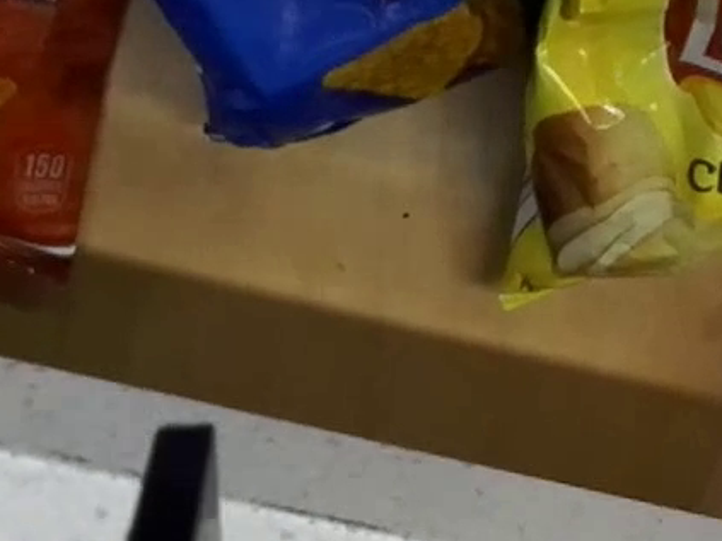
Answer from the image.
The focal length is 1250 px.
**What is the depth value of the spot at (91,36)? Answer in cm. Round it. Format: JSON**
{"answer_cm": 36}

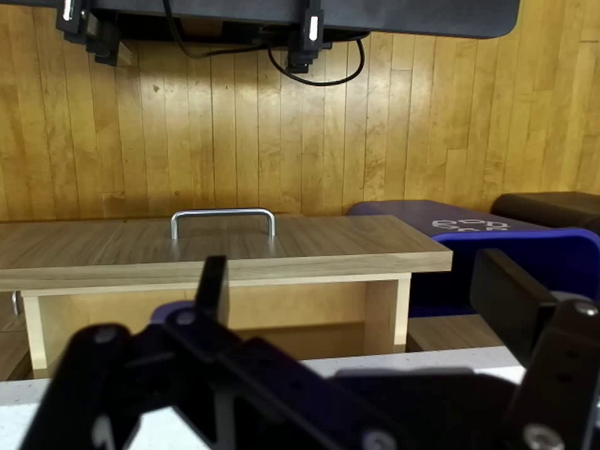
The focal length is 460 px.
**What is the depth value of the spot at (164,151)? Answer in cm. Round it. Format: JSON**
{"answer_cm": 110}

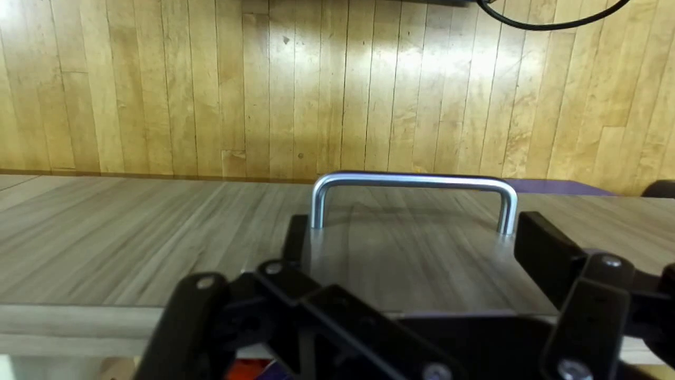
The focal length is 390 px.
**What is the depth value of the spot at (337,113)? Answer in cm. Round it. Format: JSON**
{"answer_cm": 87}

